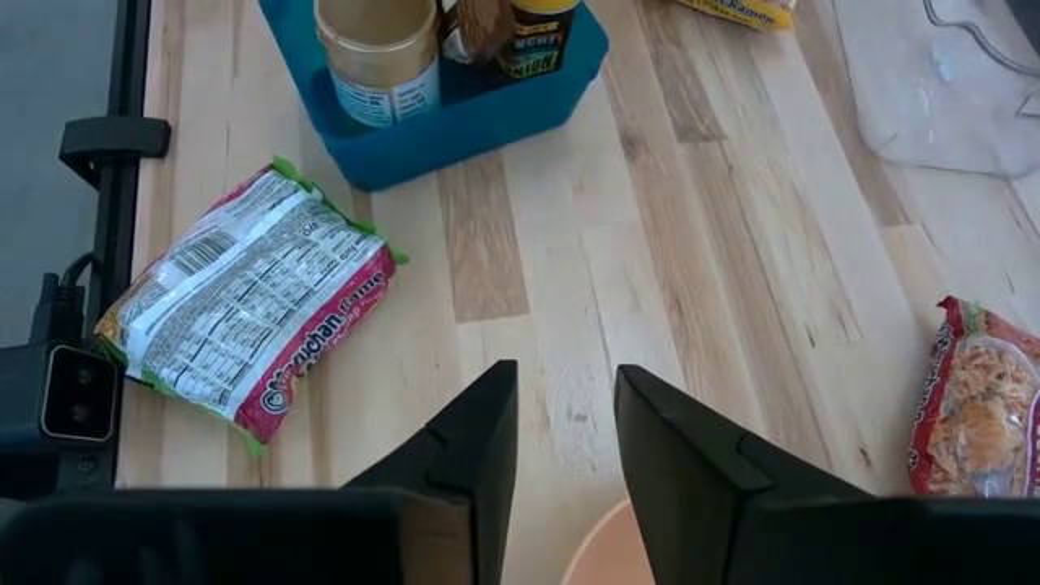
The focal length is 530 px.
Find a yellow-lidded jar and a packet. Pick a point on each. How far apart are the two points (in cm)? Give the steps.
Yellow-lidded jar: pixel (377, 33), depth ≈ 25.1 cm
Packet: pixel (265, 285), depth ≈ 26.7 cm
Offset in the image plane ≈ 13.5 cm
Depth offset = 26.7 − 25.1 = 1.6 cm
Total distance = √(offset in the image plane² + depth offset²) = √(13.5² + 1.6²) = 13.6 cm
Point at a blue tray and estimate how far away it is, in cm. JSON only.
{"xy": [493, 112], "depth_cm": 31.9}
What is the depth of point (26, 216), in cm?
32.4
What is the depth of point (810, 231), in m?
0.374
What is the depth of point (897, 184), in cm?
39.7
